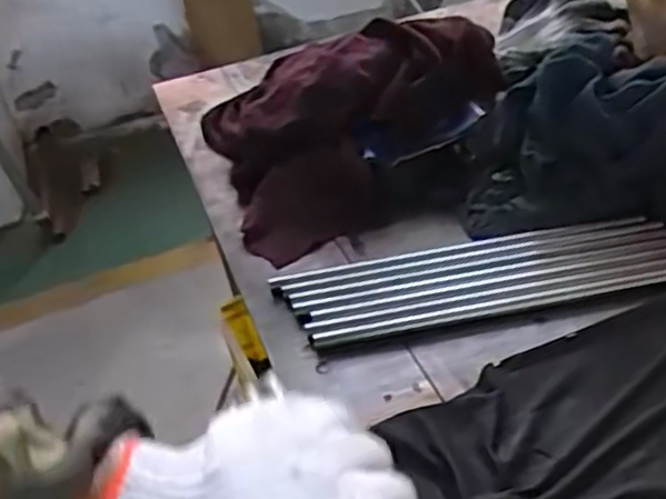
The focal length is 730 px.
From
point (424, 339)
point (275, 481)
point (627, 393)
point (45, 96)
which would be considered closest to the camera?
point (275, 481)

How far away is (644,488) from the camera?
44.7cm

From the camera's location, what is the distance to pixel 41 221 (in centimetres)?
199.3

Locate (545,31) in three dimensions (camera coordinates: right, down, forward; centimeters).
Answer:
(24.8, -25.5, 83.3)

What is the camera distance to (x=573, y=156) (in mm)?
649

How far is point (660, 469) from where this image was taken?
1.493 feet

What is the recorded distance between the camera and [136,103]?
2.420 metres

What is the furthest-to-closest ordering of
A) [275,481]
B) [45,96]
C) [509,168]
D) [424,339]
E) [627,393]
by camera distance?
[45,96] > [509,168] > [424,339] > [627,393] > [275,481]

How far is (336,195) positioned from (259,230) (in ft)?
0.279

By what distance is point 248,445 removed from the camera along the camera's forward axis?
0.319 meters

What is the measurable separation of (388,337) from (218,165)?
0.387 meters

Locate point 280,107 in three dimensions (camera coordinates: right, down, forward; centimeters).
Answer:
(-5.5, -15.4, 78.9)

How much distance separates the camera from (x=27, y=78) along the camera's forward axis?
7.387ft

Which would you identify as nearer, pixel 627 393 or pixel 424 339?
pixel 627 393

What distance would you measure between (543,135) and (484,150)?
6.0cm

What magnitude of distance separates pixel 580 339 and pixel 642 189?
0.591 ft

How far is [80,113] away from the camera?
2.394m

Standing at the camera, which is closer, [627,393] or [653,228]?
[627,393]

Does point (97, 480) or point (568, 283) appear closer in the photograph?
point (97, 480)

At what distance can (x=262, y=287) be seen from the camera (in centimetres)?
68.0

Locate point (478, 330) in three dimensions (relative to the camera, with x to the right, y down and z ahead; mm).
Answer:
(120, 67, 591)

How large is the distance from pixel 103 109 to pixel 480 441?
7.107ft

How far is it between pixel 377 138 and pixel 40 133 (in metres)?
1.883
